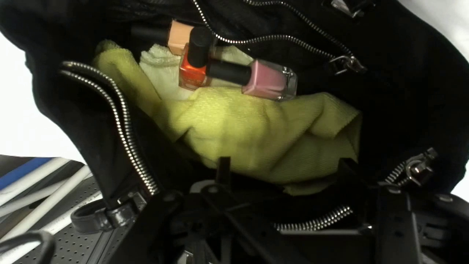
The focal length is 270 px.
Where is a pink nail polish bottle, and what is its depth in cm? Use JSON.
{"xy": [268, 80], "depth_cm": 23.3}
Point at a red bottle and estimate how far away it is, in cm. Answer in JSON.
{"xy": [194, 59], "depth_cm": 21.7}
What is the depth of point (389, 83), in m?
0.195
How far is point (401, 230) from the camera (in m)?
0.089
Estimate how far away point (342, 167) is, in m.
0.157
